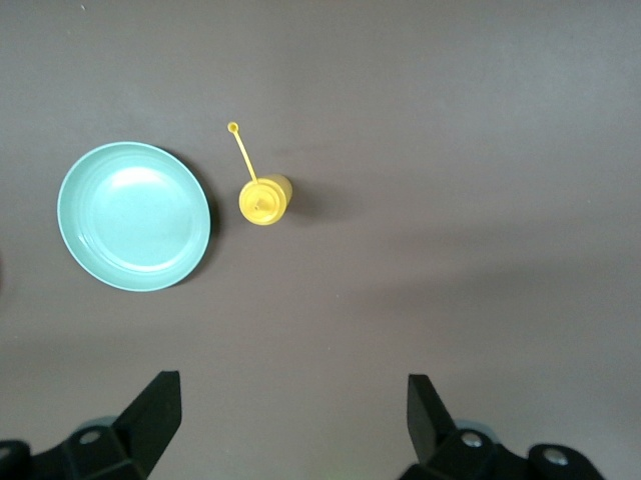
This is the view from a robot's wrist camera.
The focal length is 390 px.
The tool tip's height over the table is 0.385 metres.
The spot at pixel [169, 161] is 0.018 metres above the table.
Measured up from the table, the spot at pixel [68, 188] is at 0.021 metres.
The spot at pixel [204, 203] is 0.022 metres above the table.
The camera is 0.533 metres above the table.
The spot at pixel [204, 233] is 0.019 metres above the table.
